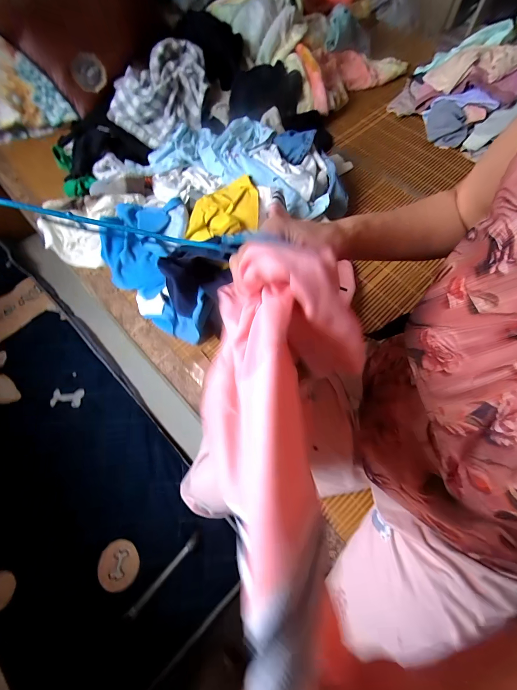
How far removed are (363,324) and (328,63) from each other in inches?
32.73

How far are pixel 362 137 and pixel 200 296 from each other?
700mm

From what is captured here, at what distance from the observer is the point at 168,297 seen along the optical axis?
0.59 m

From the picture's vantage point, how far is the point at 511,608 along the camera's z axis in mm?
358

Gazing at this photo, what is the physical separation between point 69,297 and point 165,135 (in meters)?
0.75

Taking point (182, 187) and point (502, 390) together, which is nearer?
point (502, 390)

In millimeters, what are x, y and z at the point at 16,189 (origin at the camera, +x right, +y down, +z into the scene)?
(-612, -397, 741)

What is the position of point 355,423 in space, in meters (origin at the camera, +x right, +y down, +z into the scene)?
(0.143, 0.113, 0.436)

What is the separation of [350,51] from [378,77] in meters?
0.12

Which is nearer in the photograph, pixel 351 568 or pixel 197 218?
pixel 351 568

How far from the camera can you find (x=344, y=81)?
0.89 m

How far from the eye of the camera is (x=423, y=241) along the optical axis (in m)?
0.34

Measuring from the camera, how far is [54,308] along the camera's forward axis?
115.0 centimetres

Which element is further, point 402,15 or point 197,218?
point 402,15

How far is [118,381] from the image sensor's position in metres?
1.05

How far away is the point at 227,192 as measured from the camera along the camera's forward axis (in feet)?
2.07

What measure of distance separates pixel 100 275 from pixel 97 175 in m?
0.26

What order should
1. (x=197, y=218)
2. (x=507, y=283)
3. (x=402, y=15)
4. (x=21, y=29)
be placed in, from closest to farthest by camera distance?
(x=507, y=283), (x=197, y=218), (x=21, y=29), (x=402, y=15)

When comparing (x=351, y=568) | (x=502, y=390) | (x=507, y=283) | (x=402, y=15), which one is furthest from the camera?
(x=402, y=15)

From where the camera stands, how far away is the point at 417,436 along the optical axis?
33.1cm

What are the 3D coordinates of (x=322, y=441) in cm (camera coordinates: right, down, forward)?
(9.6, 14.3, 45.0)

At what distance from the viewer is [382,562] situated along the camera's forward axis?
15.85 inches

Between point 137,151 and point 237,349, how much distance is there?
2.459 feet
